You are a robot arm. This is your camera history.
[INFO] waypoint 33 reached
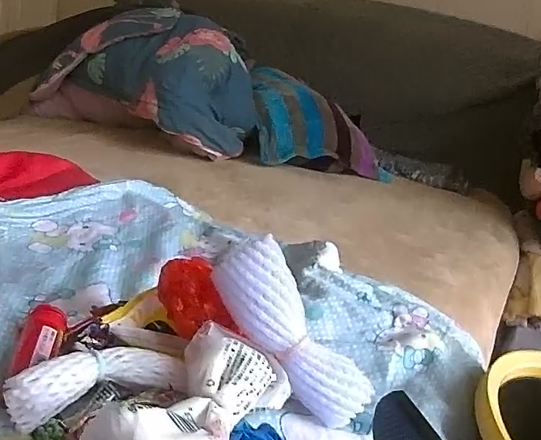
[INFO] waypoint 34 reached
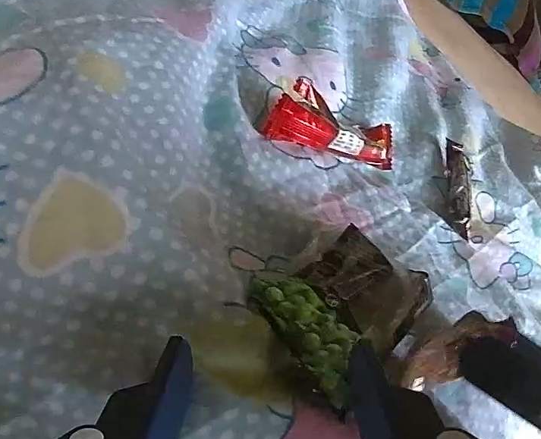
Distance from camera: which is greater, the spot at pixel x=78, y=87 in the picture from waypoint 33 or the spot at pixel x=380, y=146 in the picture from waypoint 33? Given the spot at pixel x=78, y=87 in the picture from waypoint 33 and the spot at pixel x=380, y=146 in the picture from waypoint 33, the farther one from the lens is the spot at pixel x=380, y=146 in the picture from waypoint 33.
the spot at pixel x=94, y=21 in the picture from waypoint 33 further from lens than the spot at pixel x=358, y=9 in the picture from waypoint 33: no
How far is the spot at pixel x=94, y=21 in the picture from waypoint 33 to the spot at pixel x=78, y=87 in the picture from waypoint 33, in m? Taking depth into account, the spot at pixel x=94, y=21 in the picture from waypoint 33 and the spot at pixel x=78, y=87 in the picture from waypoint 33 are 0.24 m apart.
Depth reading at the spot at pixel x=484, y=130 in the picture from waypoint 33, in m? The spot at pixel x=484, y=130 in the picture from waypoint 33 sits 1.59 m from the camera.
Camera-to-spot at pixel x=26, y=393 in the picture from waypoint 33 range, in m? The spot at pixel x=26, y=393 in the picture from waypoint 33 is at a depth of 0.25 m.
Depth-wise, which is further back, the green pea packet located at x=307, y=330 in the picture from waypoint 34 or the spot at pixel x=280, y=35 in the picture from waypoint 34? Of the green pea packet located at x=307, y=330 in the picture from waypoint 34 and the spot at pixel x=280, y=35 in the picture from waypoint 34, the more remote from the camera is the spot at pixel x=280, y=35 in the picture from waypoint 34.
